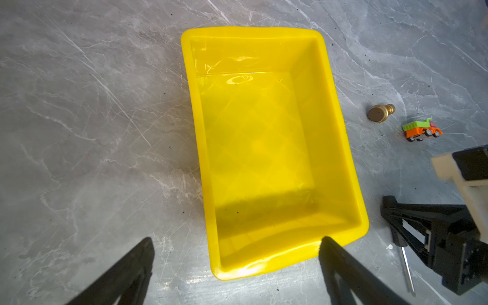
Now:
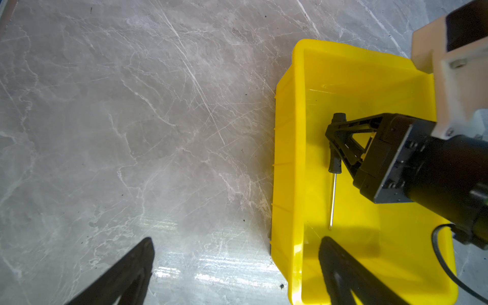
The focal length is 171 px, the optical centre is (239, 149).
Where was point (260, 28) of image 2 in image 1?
[168, 27]
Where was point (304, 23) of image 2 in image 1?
[212, 13]
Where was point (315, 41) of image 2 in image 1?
[200, 29]
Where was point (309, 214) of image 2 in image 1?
[246, 191]
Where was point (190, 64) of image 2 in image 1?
[100, 76]
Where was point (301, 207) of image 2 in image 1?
[209, 184]
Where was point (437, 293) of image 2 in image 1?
[351, 228]
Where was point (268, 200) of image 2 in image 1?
hidden
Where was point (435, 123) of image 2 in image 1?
moved
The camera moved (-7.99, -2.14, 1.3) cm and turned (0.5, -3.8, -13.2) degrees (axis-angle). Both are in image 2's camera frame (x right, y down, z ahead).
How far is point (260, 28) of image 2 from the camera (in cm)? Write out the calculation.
In image 1: (168, 27)
Lens distortion: small, but non-square pixels can throw off triangulation
Depth by eye ≈ 25.5 cm
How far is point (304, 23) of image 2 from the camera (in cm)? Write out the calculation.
In image 1: (212, 13)
Lens distortion: small, but non-square pixels can throw off triangulation
Depth by eye ≈ 27.0 cm
